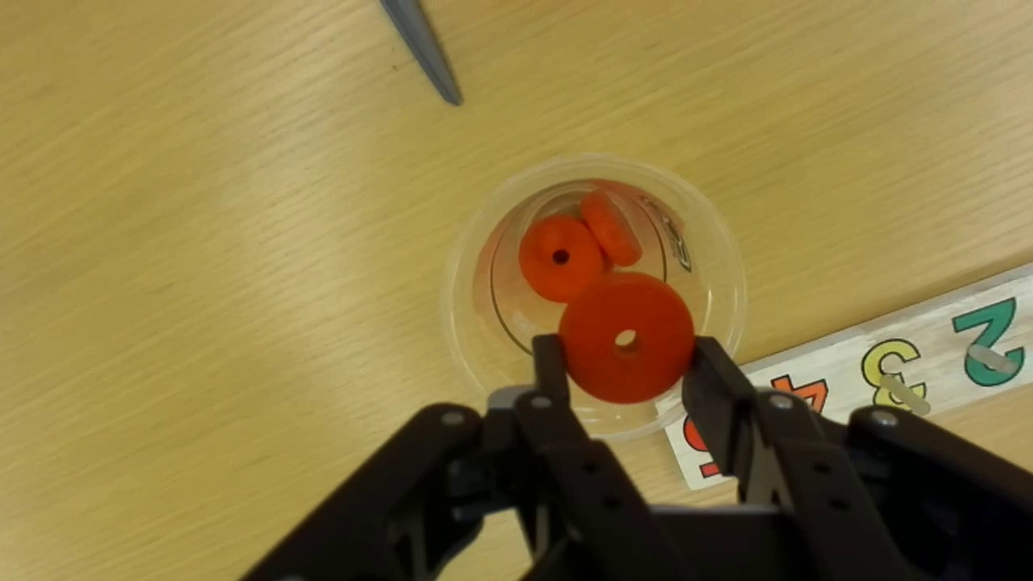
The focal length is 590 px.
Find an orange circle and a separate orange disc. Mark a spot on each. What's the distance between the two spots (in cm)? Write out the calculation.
Orange circle: at (600, 212), depth ≈ 25.7 cm
Separate orange disc: at (625, 321), depth ≈ 16.0 cm
Offset across the image ≈ 4.3 cm
Depth offset = 25.7 − 16.0 = 9.7 cm
Straight-line distance = √(offset across the image² + depth offset²) = √(4.3² + 9.7²) = 10.6 cm
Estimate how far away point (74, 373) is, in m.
0.321
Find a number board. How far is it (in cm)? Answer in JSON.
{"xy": [909, 348], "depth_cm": 28.4}
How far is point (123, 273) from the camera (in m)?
0.303
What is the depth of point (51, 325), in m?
0.314
